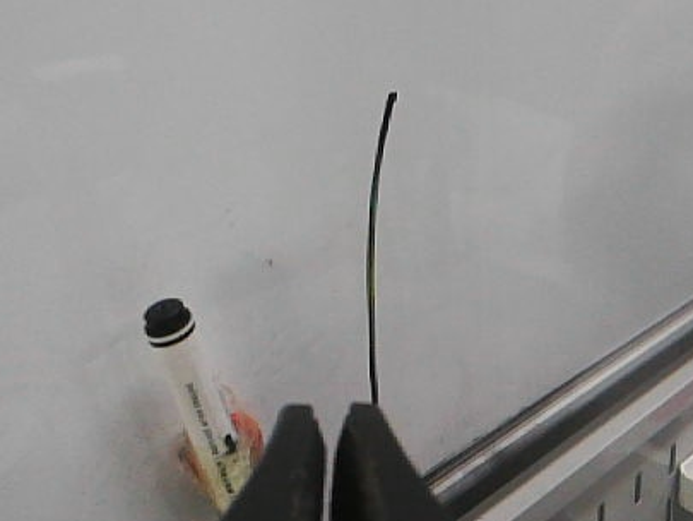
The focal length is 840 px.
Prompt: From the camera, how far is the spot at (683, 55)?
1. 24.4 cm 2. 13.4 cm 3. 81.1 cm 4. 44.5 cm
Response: 4.

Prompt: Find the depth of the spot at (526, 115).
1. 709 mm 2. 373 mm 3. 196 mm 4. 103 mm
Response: 2.

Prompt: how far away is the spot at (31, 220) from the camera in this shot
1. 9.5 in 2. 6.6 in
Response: 1.

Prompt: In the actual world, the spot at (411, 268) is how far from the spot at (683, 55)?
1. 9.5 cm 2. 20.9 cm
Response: 2.

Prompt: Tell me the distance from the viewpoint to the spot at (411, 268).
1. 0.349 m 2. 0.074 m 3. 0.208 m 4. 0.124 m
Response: 1.

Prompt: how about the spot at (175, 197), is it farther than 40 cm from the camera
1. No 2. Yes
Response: 1.

